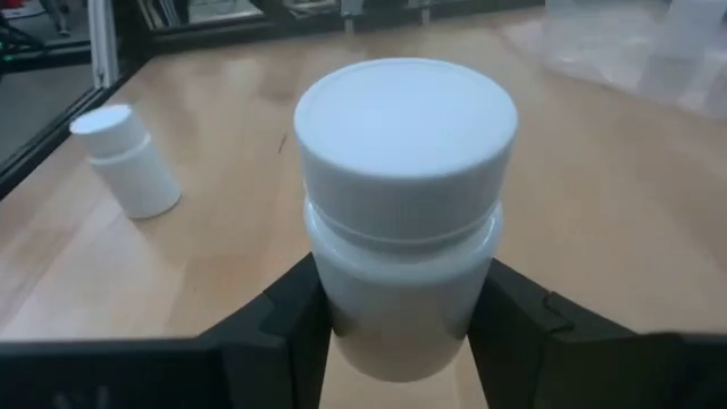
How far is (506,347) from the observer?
7.5cm

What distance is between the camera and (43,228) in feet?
0.866

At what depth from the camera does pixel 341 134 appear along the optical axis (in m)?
0.057

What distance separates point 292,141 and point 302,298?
26.2cm

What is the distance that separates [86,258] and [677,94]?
1.457ft

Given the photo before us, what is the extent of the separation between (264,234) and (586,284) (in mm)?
182

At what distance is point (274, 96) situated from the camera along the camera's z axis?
0.392m

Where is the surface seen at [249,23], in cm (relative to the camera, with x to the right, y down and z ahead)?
(-16.9, -27.5, 55.1)

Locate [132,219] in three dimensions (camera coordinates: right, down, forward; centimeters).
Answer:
(-16.3, 0.8, 26.0)

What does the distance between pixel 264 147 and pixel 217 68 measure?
22.8 cm

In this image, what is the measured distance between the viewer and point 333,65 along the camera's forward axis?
17.41 inches

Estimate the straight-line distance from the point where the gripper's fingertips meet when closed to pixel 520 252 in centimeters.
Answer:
12.0

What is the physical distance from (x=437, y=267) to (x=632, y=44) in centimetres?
35.1

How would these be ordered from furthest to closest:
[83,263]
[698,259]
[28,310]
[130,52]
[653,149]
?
[130,52] → [653,149] → [83,263] → [28,310] → [698,259]

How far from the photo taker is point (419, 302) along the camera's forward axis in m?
0.067

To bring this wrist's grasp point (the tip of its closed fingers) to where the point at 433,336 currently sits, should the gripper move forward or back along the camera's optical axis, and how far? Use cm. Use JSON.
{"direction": "back", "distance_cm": 3.1}

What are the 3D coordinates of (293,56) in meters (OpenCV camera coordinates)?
(-0.090, -0.198, 0.482)

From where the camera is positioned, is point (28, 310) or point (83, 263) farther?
point (83, 263)

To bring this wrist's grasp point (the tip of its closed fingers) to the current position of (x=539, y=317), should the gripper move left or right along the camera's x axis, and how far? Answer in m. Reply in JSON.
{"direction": "right", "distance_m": 0.020}

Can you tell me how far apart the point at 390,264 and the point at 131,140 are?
0.230 metres

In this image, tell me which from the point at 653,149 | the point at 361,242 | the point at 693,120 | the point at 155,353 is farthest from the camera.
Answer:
the point at 693,120

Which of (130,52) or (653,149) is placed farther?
(130,52)

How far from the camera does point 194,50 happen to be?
54.6 centimetres

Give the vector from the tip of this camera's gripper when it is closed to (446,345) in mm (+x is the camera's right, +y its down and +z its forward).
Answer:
(9, 13, -25)

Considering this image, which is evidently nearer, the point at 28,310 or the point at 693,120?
the point at 28,310

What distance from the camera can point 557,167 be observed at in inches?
9.97

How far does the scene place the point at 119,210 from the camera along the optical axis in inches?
10.62
